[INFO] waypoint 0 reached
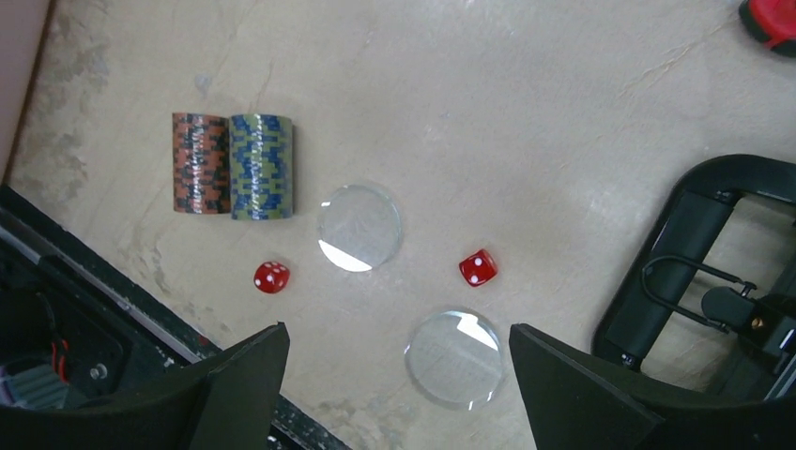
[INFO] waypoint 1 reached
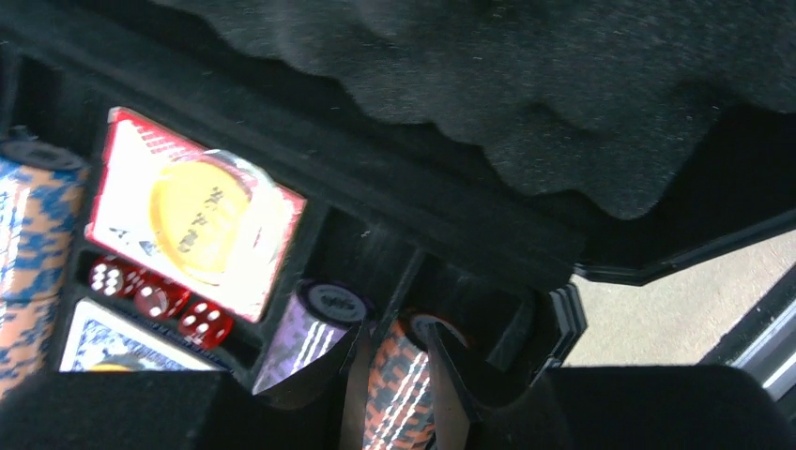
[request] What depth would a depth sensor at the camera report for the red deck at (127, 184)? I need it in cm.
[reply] 18.0 cm
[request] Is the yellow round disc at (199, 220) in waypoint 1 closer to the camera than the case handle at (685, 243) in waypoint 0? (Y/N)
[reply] Y
